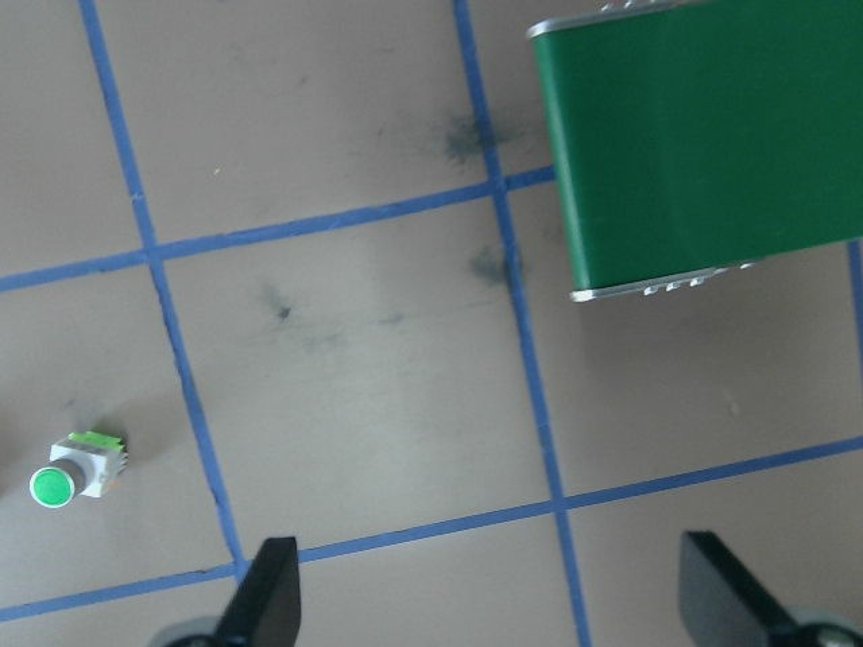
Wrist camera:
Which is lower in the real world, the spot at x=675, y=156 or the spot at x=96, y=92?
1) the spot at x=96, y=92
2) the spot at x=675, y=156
1) the spot at x=96, y=92
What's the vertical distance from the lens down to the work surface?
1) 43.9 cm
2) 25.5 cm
1) 43.9 cm
